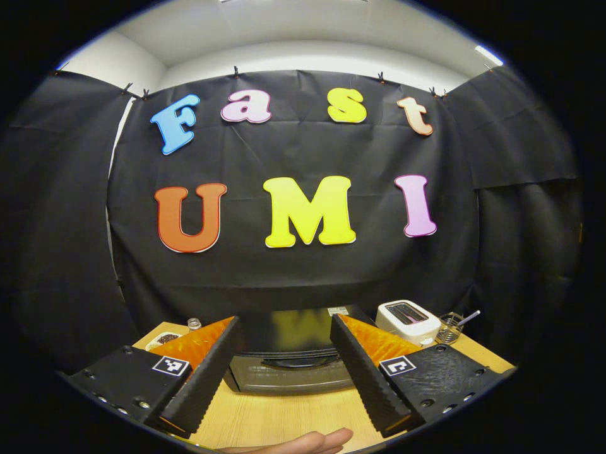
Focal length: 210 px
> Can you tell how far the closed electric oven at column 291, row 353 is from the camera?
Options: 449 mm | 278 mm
278 mm
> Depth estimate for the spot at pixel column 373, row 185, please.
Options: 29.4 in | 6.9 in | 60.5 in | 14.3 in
29.4 in
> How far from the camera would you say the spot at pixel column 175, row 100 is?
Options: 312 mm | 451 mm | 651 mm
651 mm
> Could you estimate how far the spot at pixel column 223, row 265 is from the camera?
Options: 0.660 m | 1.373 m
0.660 m
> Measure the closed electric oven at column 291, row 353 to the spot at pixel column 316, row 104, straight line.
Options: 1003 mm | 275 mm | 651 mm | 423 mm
1003 mm
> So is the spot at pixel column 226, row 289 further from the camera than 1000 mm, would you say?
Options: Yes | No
No
